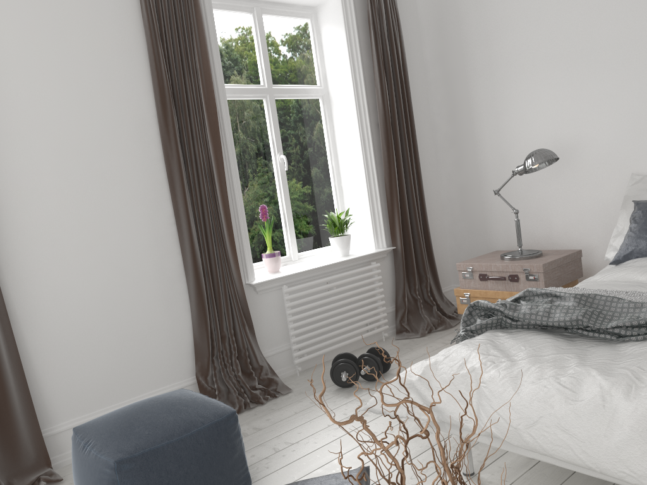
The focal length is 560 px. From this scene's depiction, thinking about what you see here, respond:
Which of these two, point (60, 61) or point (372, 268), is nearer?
point (60, 61)

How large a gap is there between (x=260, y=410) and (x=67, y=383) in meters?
1.03

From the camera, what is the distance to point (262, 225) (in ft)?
13.4

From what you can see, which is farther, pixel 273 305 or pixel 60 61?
pixel 273 305

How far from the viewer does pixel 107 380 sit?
3002 millimetres

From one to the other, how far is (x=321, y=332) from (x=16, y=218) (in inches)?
77.3

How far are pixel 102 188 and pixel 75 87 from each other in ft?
1.76

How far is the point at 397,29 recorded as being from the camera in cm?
436

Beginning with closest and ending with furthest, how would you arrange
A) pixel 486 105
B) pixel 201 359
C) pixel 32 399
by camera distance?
pixel 32 399
pixel 201 359
pixel 486 105

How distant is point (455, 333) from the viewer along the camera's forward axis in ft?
13.6

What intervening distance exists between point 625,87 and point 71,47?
329cm

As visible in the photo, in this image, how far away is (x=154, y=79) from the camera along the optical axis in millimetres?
3156

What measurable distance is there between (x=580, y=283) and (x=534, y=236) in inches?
49.8

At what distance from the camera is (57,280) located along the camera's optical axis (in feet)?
9.35

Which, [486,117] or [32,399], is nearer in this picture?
[32,399]

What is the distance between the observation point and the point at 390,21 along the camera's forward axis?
429 centimetres

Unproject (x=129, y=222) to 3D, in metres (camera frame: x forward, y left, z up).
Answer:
(3.09, 1.07, 0.11)

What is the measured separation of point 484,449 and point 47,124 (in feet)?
8.52

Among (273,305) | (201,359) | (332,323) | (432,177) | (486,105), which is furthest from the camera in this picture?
(432,177)

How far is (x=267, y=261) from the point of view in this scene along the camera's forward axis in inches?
151

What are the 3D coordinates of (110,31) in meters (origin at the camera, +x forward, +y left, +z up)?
(3.05, 1.16, 1.15)

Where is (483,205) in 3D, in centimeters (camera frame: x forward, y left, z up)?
(451, -128, 30)

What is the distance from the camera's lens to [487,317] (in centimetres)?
238
